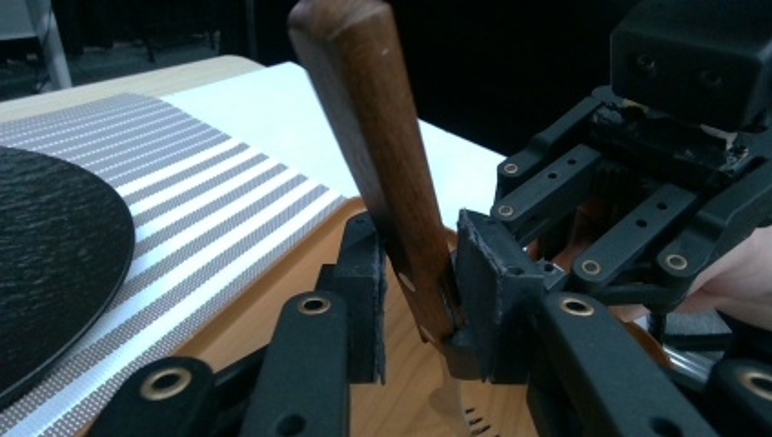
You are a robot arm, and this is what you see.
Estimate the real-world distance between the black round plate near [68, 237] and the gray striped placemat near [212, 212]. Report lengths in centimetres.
8.8 cm

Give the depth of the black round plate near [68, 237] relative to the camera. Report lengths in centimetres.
22.9 cm

